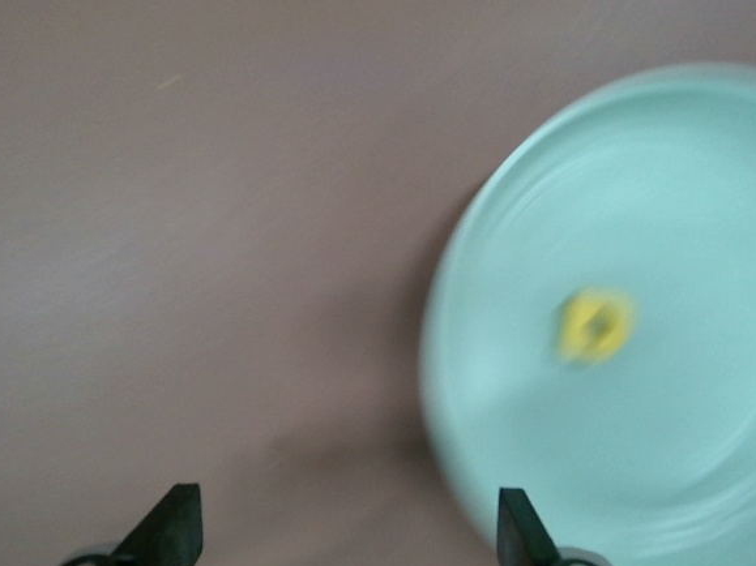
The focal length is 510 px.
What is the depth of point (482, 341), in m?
0.20
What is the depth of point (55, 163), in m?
0.19
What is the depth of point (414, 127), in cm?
20.2
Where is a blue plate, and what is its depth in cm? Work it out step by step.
Location: (654, 194)
Edges: (611, 85), (611, 561)
Size in pixels = 561 - 85 = 476 px
True size ≈ 18.7 cm
Depth = focal length × true size / size in pixels = 510 × 18.7 / 476 = 20.0 cm
